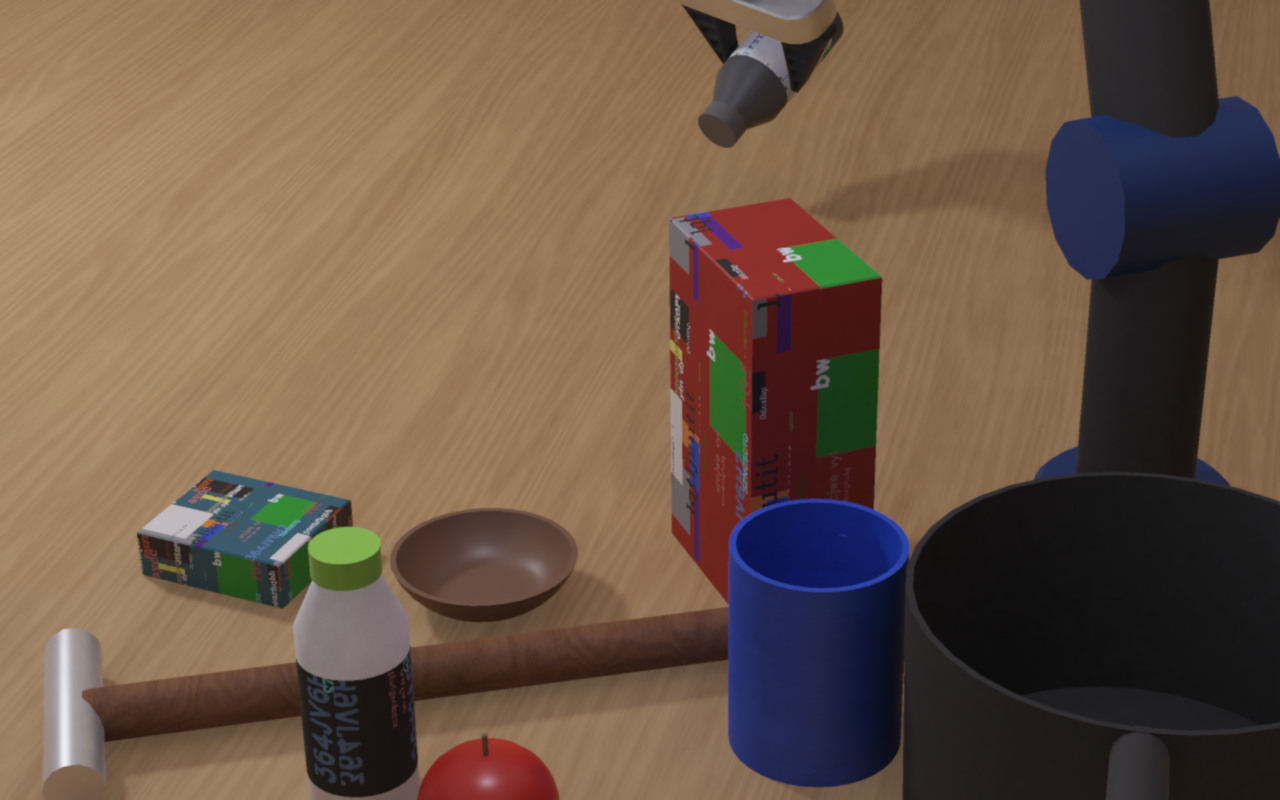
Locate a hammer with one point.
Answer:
(275,688)

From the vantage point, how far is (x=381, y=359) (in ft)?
4.694

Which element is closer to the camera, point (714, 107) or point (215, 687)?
point (215, 687)

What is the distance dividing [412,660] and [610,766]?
107 mm

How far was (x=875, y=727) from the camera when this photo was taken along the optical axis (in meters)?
1.047

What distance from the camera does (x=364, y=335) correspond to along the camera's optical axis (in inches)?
57.49

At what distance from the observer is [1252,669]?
3.526 ft

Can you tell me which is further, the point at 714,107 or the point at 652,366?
the point at 714,107

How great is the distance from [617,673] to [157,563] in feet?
0.827

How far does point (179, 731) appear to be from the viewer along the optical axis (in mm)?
1088

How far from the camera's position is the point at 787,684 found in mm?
1030

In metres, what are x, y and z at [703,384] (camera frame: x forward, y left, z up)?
(1.159, -0.031, 0.008)

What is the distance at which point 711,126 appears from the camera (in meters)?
1.586

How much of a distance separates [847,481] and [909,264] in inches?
16.74

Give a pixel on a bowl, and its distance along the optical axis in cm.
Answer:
[484,563], 121.4 cm

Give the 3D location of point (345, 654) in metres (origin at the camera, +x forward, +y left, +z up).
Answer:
(0.991, 0.122, -0.105)

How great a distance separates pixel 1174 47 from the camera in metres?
1.102

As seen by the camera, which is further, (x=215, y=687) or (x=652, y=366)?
(x=652, y=366)

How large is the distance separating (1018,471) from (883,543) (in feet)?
0.847
